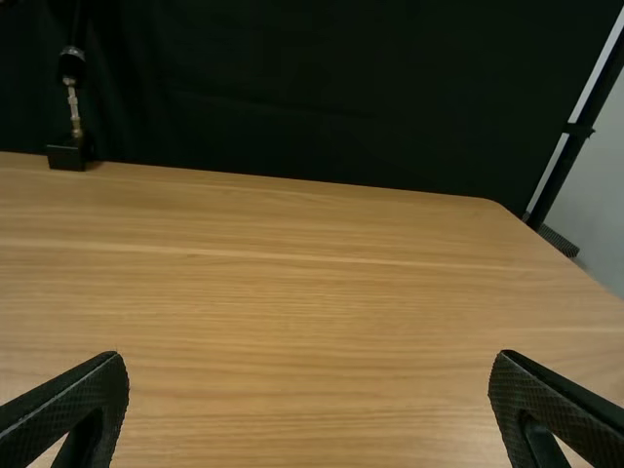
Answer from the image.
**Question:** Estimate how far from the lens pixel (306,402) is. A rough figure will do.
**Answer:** 27 cm.

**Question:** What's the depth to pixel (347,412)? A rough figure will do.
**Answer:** 26 cm.

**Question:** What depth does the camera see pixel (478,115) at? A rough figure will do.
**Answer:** 69 cm.

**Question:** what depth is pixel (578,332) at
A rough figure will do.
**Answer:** 38 cm.

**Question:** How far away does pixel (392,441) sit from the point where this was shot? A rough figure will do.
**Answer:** 25 cm.

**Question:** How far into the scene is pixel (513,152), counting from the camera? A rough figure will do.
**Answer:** 73 cm.

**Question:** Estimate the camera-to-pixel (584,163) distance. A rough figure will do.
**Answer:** 161 cm.

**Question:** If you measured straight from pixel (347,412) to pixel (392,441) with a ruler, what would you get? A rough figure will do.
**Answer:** 3 cm.

